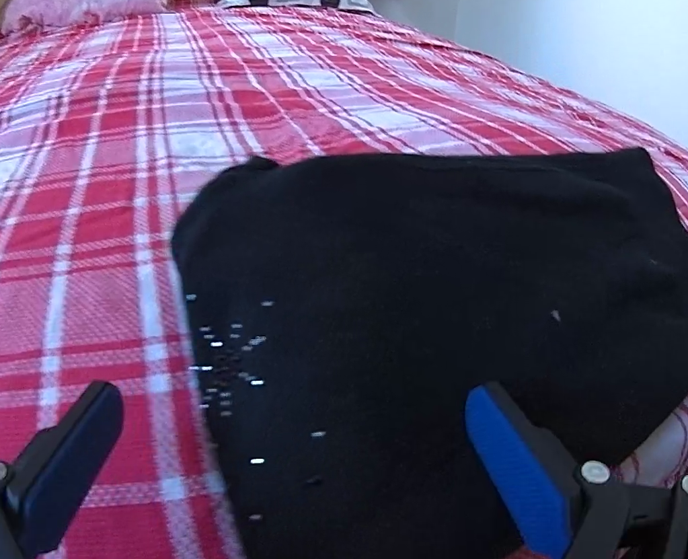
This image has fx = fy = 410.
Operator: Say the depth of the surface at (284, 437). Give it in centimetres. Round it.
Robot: 11
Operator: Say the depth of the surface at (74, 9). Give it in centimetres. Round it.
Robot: 83
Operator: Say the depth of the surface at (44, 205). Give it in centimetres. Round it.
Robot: 20
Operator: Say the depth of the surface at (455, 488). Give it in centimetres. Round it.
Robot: 10
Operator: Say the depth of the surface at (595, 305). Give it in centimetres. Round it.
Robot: 15
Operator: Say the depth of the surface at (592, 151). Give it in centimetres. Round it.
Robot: 32
